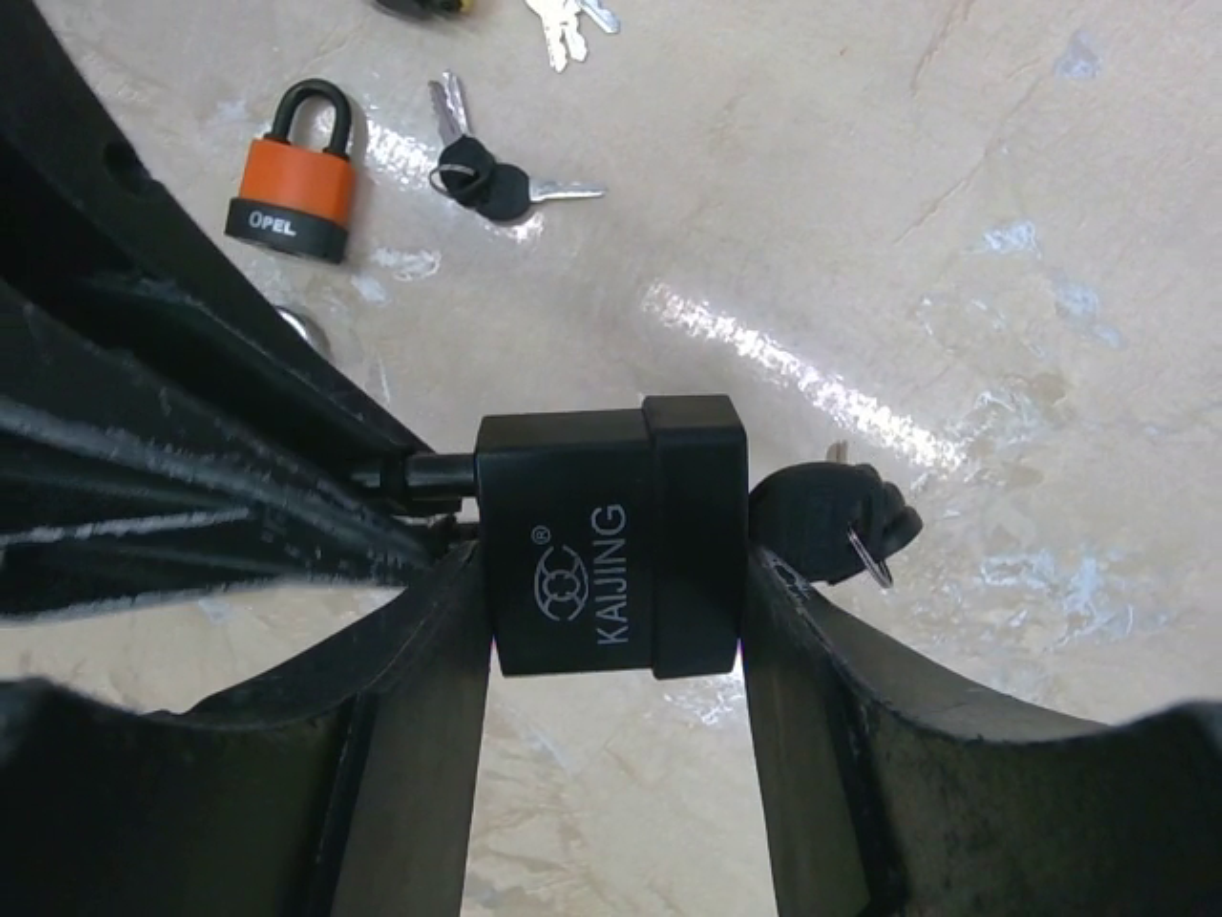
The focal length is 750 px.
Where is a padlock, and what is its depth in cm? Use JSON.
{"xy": [291, 209], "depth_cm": 30.0}
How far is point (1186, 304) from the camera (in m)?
0.294
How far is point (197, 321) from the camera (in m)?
0.117
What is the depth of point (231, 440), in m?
0.116
